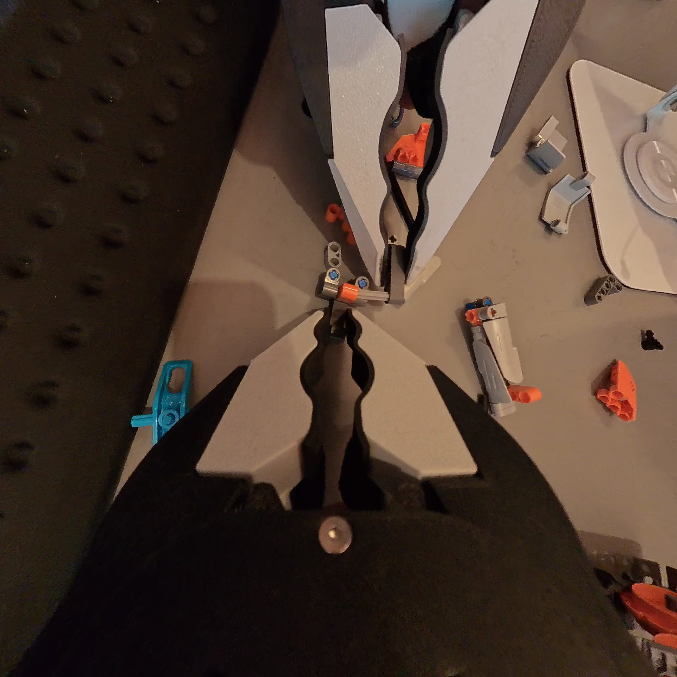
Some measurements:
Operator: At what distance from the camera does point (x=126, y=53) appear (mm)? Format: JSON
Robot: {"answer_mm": 133}
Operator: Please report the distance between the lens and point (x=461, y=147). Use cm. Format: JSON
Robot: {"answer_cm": 10.8}
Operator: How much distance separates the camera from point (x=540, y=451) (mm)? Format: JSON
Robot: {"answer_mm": 179}
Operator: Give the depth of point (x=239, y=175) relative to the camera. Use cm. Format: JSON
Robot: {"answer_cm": 16.0}
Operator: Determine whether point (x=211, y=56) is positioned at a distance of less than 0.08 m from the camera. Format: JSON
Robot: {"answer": false}
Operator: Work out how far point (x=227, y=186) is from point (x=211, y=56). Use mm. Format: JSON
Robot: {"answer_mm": 62}
